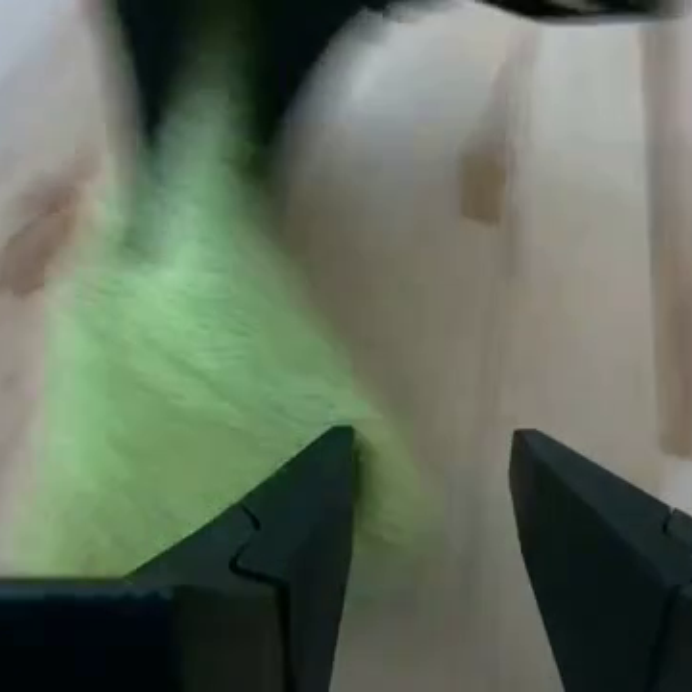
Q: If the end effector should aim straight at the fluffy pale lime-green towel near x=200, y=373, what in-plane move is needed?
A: Translate 0.051 m to the left and 0.004 m up.
